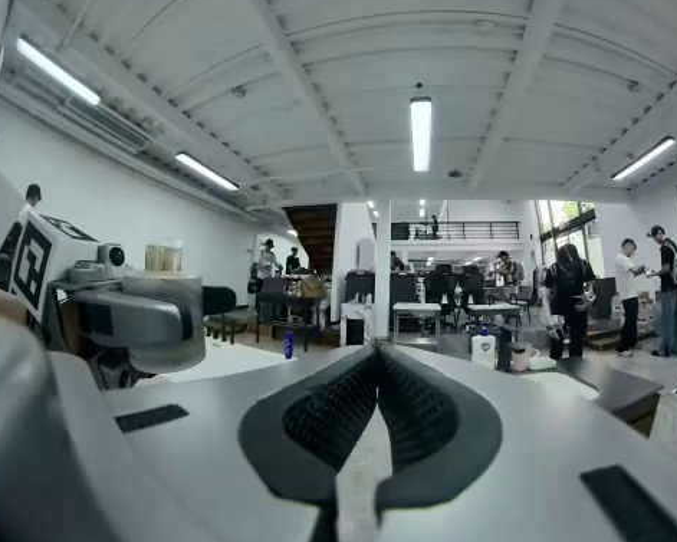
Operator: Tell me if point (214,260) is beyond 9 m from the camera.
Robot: no
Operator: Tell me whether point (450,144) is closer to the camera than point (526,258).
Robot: yes
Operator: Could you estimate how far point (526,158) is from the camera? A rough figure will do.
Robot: approximately 2.4 m
